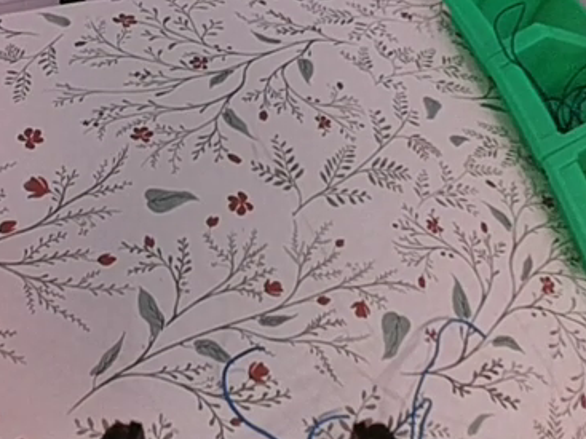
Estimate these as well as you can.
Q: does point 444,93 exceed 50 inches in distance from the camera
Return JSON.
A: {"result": false}
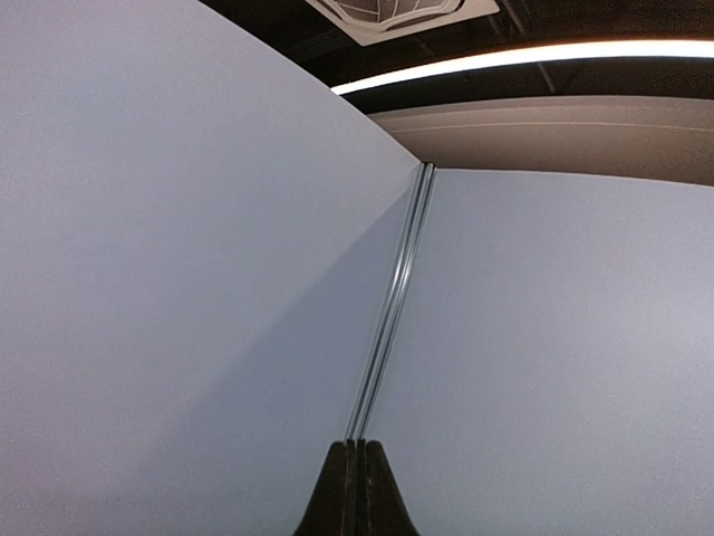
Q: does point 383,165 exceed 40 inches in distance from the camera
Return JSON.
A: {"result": false}
